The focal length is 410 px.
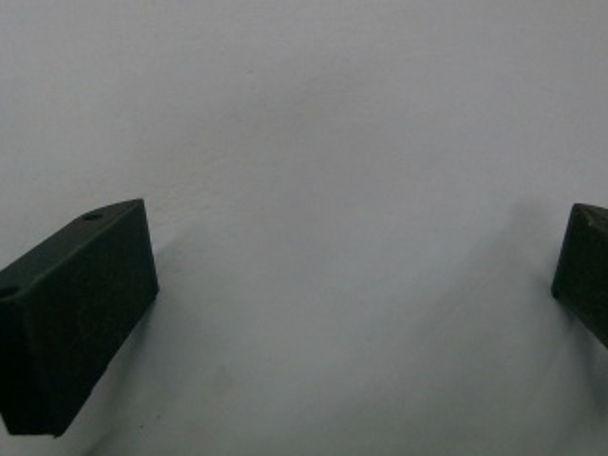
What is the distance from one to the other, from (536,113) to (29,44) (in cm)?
15.6

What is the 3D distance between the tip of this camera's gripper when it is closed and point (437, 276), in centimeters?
2.2

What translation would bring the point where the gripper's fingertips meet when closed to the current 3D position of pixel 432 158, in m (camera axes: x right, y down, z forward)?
(0.019, -0.021, 0.001)

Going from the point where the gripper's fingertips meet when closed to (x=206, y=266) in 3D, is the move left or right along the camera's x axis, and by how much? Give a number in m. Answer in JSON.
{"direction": "left", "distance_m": 0.040}

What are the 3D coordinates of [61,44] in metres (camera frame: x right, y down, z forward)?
(-0.075, -0.057, 0.133)

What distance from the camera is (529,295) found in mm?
95

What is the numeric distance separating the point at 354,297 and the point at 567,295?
0.046 m

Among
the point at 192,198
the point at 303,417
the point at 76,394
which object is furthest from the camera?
the point at 192,198

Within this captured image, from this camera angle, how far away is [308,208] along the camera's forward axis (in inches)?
4.20

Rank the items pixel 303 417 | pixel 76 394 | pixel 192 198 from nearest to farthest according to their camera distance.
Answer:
pixel 76 394
pixel 303 417
pixel 192 198

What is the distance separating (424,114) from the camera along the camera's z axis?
0.117m

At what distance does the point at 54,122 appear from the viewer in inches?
4.73

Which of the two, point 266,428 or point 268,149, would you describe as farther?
point 268,149

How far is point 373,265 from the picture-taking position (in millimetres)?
100

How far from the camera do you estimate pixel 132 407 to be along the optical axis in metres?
0.089

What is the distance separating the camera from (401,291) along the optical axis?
0.097 meters

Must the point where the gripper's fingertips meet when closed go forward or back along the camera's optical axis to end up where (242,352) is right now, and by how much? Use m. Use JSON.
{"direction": "back", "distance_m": 0.018}

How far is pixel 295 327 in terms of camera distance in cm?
9.4

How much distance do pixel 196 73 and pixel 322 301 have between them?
79 mm

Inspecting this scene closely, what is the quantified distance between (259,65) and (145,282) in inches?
2.94

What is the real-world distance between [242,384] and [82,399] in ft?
0.104

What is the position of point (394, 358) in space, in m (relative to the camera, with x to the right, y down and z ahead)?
(0.020, 0.029, 0.091)

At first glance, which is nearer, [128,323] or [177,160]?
[128,323]

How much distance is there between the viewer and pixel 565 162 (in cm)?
10.9

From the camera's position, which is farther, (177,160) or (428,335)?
(177,160)

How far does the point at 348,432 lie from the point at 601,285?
5.7cm

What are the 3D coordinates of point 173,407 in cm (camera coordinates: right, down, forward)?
(-2.7, 3.8, 8.8)
